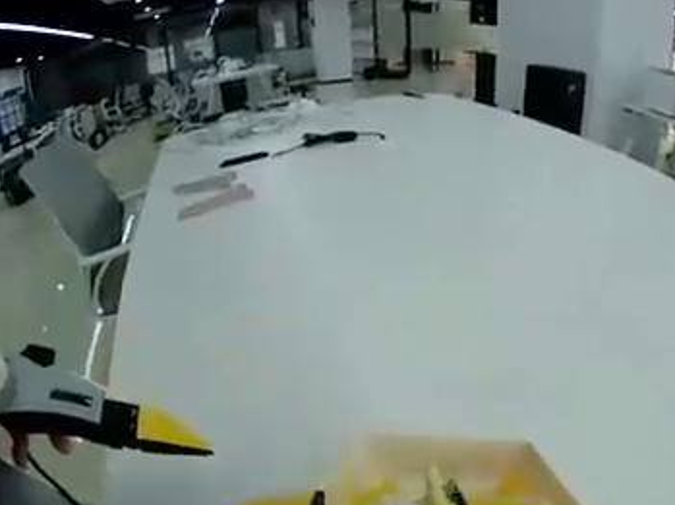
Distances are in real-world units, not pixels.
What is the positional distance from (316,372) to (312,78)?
5774 mm

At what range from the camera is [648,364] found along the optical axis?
31.0 cm

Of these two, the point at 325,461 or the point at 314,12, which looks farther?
the point at 314,12

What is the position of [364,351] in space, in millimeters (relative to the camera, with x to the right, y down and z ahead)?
(25, 94, 380)

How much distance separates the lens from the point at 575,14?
2016 mm

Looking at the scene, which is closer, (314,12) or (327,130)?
(327,130)

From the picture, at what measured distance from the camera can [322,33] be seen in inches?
210.62

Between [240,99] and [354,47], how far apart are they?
6.712ft

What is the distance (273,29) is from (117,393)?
6.44m

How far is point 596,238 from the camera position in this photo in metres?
0.53

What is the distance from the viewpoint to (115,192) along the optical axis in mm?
1439

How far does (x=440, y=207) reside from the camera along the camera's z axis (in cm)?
64.1

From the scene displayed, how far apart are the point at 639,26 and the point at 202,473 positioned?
3.23 m

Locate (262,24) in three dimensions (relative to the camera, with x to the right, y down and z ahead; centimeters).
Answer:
(-126.6, -358.9, 558.3)

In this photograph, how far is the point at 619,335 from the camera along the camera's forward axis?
35.1 centimetres

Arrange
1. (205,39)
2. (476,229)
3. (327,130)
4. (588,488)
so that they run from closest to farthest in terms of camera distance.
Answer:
(588,488), (476,229), (327,130), (205,39)

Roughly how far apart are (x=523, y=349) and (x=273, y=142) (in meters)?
0.93

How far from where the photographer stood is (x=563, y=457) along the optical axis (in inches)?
9.77

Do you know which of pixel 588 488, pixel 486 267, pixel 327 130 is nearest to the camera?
pixel 588 488

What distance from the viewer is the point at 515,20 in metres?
2.52

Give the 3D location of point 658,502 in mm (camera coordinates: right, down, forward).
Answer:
(240, 182, 190)

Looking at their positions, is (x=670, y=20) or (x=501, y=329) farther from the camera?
(x=670, y=20)

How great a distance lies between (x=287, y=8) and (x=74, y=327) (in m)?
5.61
